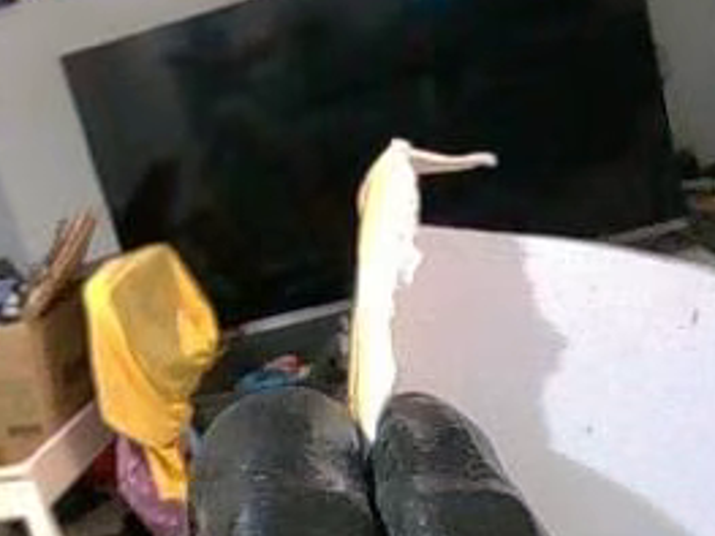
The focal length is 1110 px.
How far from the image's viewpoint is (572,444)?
0.128 meters

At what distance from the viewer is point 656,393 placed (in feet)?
0.427

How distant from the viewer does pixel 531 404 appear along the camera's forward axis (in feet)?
0.427

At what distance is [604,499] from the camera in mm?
125

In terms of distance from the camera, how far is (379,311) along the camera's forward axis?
0.345 feet

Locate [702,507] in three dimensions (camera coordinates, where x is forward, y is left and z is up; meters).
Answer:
(0.125, -0.038, -0.027)

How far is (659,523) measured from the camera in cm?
12.4

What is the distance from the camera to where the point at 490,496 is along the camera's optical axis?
0.237ft

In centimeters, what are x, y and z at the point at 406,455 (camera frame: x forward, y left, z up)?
(7.8, -0.3, -1.3)

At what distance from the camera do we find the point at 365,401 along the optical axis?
0.099 metres

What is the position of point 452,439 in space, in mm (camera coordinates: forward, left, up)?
(81, -7, -13)

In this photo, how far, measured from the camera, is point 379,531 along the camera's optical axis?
0.072 m
